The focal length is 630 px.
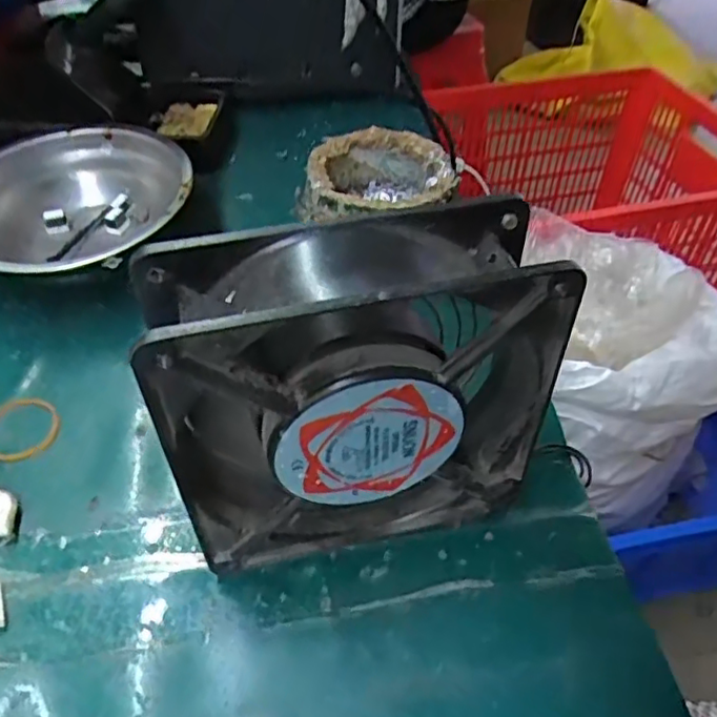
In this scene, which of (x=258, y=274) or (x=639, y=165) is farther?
(x=639, y=165)

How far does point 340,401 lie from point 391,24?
1.178ft

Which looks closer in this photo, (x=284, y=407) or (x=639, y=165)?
(x=284, y=407)

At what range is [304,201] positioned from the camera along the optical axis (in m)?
0.35

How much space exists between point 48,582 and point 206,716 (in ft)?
0.26

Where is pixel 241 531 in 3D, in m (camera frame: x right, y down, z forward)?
(-0.041, 0.061, 0.222)

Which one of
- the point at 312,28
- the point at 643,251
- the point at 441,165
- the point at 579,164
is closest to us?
the point at 441,165

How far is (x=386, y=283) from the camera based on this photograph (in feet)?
0.59

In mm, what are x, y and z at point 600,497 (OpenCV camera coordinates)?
(295, 170, 768)

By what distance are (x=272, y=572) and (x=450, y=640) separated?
68 millimetres

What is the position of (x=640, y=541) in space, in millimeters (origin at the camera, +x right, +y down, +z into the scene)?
(346, 225, 772)

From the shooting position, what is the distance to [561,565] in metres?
0.23

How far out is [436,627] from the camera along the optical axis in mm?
219

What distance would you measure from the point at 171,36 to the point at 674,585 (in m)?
0.94

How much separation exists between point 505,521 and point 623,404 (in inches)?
18.35

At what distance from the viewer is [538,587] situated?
0.749 feet

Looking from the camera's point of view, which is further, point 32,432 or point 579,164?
point 579,164

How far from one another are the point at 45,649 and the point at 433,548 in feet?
0.46

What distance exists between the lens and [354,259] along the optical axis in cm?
17.8

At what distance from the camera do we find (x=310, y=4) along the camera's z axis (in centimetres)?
42.5

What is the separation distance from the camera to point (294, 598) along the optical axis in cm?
22.7

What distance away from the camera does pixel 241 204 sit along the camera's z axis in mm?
389

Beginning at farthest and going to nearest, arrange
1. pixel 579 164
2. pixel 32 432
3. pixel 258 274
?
pixel 579 164 → pixel 32 432 → pixel 258 274
